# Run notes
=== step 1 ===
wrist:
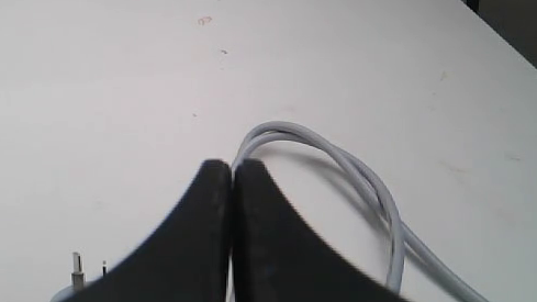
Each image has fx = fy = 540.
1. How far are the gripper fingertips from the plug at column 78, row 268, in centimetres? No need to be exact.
about 19 centimetres
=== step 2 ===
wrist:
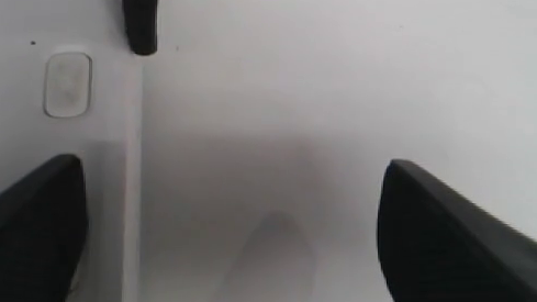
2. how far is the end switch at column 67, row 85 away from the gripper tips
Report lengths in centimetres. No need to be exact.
about 5 centimetres
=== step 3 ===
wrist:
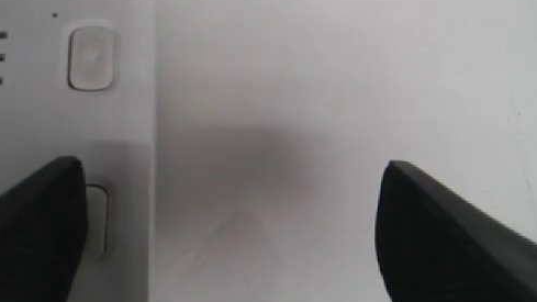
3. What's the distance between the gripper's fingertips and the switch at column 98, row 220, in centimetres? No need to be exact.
about 3 centimetres
